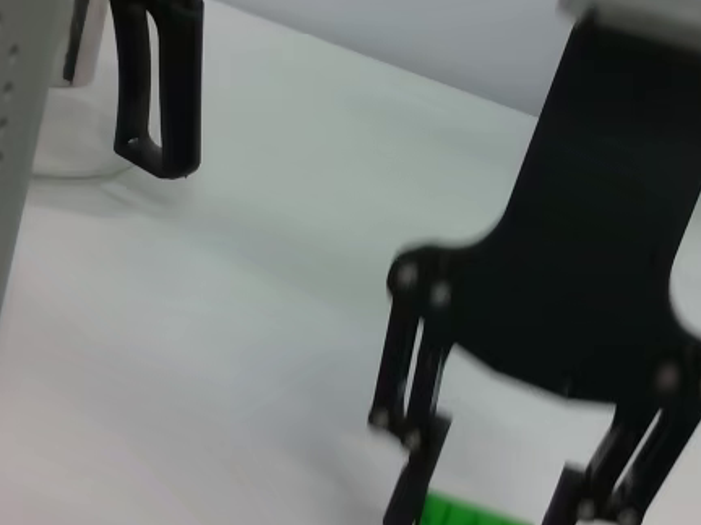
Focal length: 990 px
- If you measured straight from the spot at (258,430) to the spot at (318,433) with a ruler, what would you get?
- Roughly 0.022 meters
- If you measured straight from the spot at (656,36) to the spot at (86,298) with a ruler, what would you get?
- Roughly 0.243 meters
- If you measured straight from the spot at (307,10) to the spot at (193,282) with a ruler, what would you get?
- Roughly 0.489 meters
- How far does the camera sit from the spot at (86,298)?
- Roughly 0.386 meters
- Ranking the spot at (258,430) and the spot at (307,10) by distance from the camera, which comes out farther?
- The spot at (307,10)
